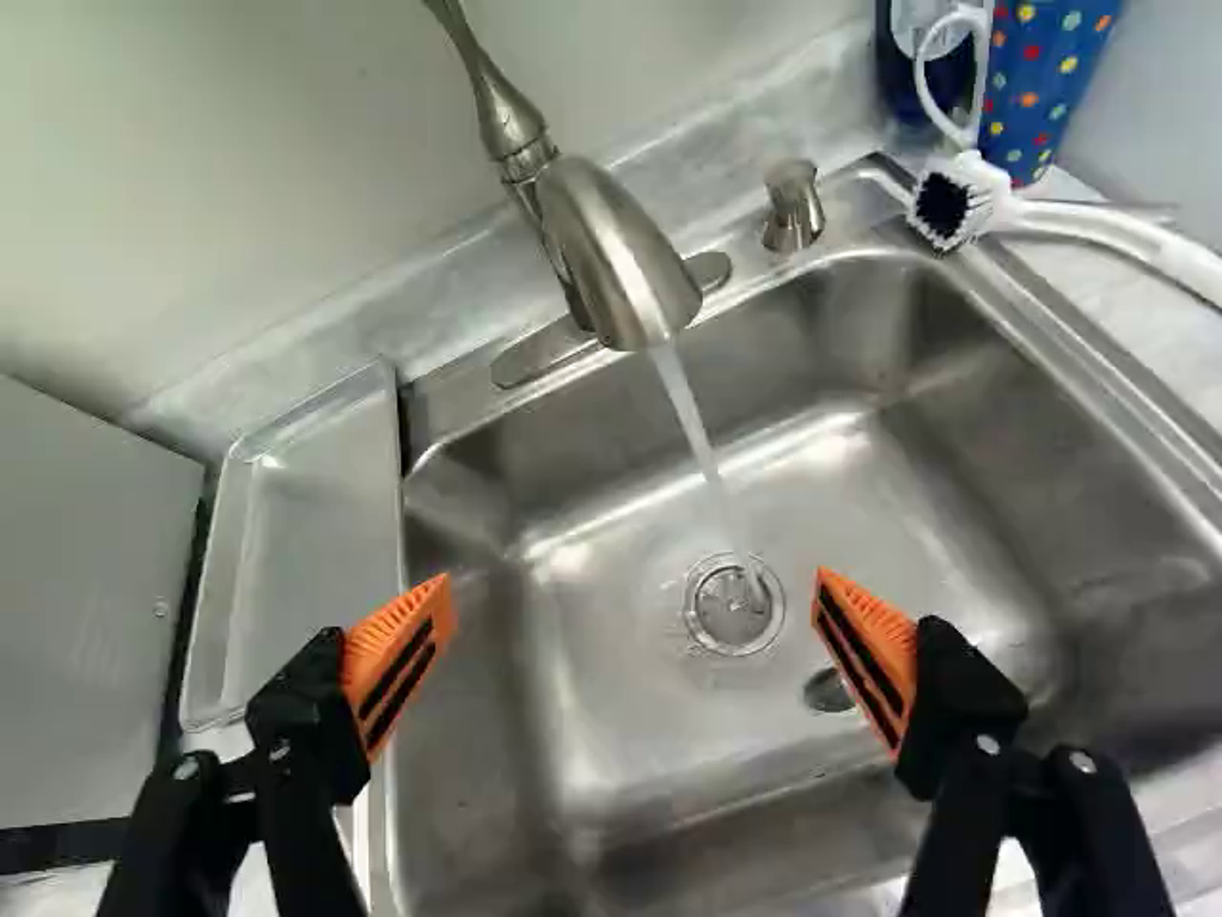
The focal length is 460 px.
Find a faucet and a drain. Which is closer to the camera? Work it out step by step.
Faucet: at (634, 295), depth: about 19.4 cm
Drain: at (728, 625), depth: about 50.7 cm
Depths: 19.4 < 50.7
Answer: faucet
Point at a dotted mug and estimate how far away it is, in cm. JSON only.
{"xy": [1041, 46], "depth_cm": 28.4}
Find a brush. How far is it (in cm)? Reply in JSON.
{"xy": [965, 199], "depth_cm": 33.1}
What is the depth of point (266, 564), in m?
0.45
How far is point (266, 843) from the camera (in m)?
0.09
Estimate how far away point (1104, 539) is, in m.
0.31
